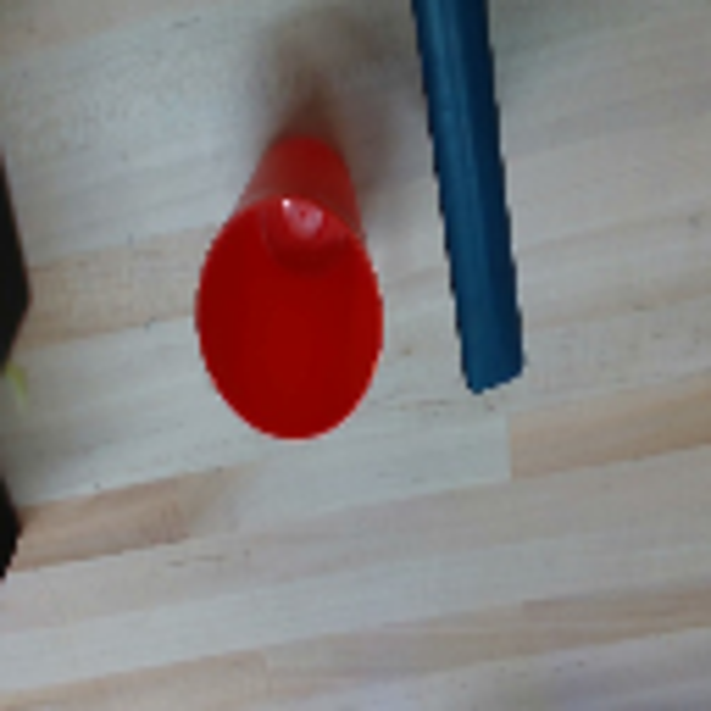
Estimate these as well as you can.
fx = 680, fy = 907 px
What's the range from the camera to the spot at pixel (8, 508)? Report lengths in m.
~0.372 m.
